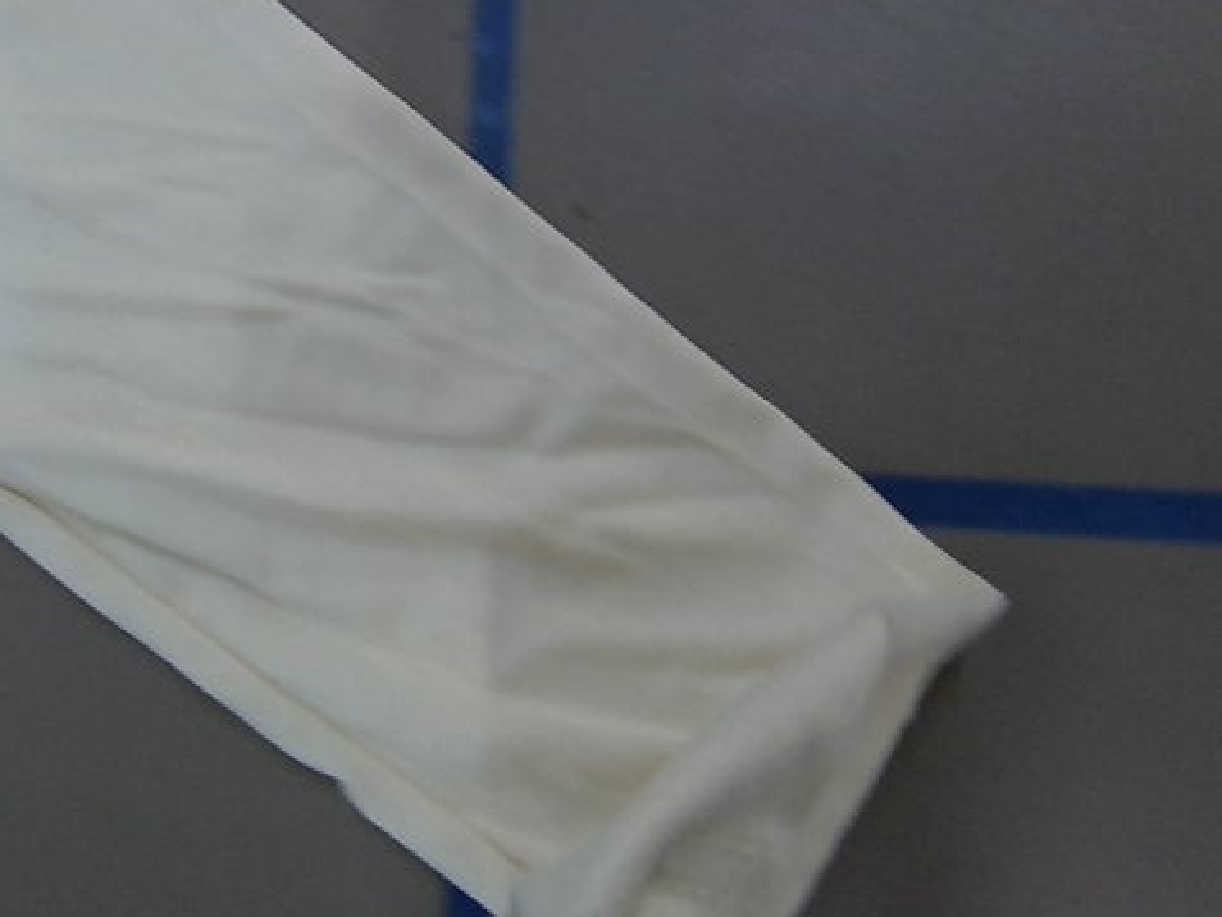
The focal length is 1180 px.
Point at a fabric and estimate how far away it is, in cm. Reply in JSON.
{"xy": [152, 283], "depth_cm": 27.6}
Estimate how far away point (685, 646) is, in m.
0.245
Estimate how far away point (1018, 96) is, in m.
0.239
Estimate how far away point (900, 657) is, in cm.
23.1
